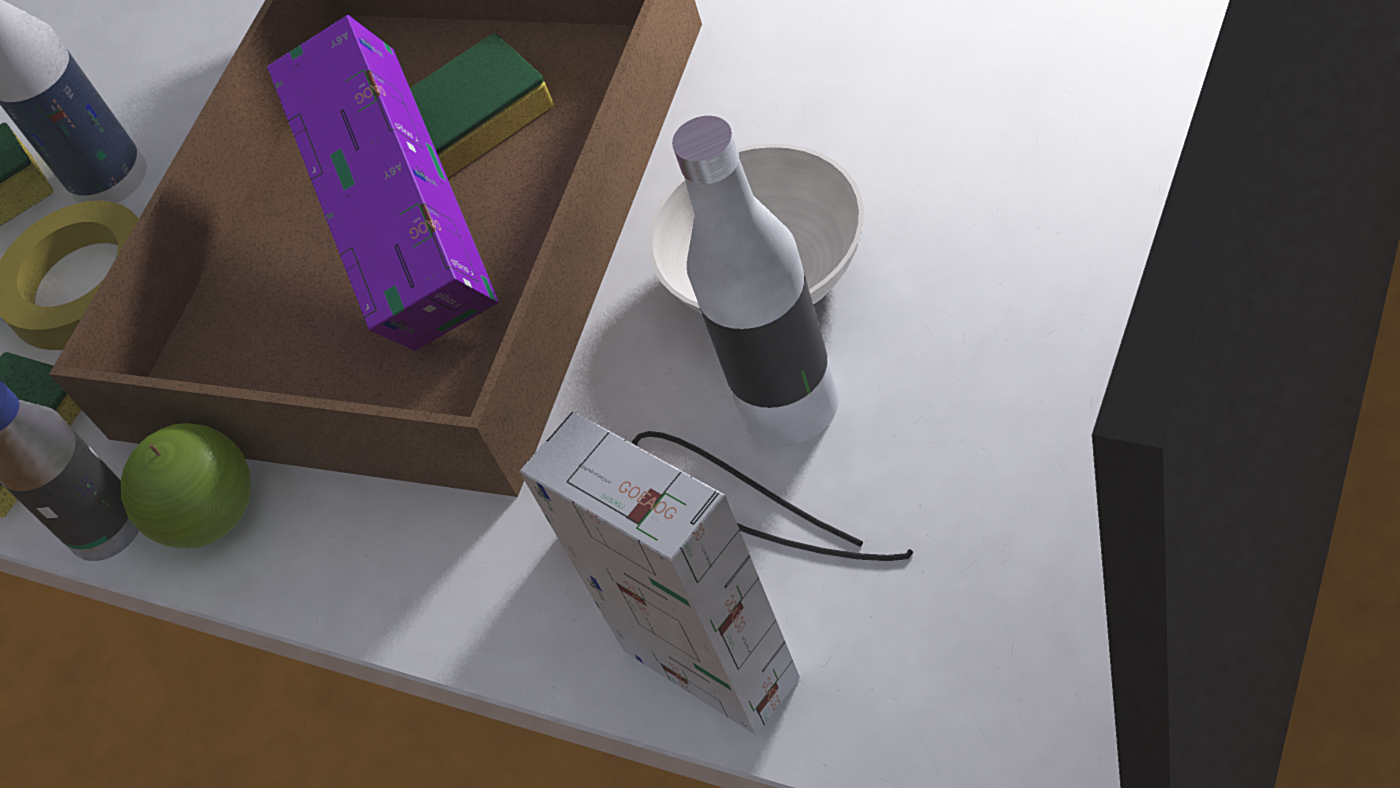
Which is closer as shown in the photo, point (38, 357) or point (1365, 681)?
point (38, 357)

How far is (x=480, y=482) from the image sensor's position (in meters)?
1.028

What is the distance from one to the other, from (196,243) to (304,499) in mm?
231

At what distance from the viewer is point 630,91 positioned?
112.4 centimetres

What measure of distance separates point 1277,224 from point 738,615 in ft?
1.049

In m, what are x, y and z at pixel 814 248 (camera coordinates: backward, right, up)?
(-1.082, 0.072, 0.092)

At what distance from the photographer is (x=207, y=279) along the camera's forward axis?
1.193 meters

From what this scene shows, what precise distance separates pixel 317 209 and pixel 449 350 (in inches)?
7.12

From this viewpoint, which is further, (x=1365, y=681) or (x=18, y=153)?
(x=1365, y=681)

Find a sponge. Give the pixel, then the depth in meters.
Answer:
(479, 101), 1.189 meters

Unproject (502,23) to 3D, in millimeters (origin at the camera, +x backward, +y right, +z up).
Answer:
(-1278, -147, 276)

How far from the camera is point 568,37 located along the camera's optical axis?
1252mm

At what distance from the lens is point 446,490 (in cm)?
104.5

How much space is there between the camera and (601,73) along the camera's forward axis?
1.222m

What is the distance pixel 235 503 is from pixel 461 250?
20.8cm

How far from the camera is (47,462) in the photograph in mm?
1000

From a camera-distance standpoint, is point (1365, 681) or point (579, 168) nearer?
point (579, 168)

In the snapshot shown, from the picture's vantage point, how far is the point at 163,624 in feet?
6.177
